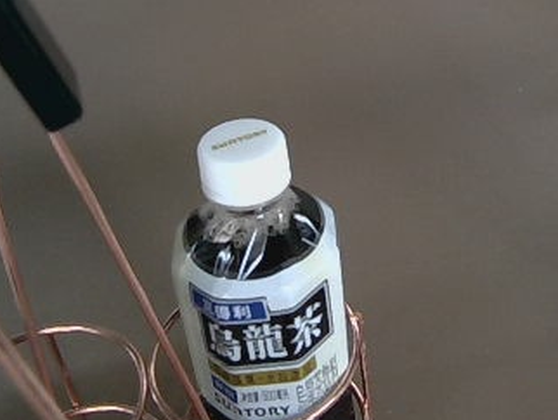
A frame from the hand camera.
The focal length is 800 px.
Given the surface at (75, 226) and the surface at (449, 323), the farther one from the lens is the surface at (75, 226).
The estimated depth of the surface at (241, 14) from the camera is 32 inches.
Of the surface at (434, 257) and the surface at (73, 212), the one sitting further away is the surface at (73, 212).
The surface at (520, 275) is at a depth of 19 inches.
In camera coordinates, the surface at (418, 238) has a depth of 21 inches.
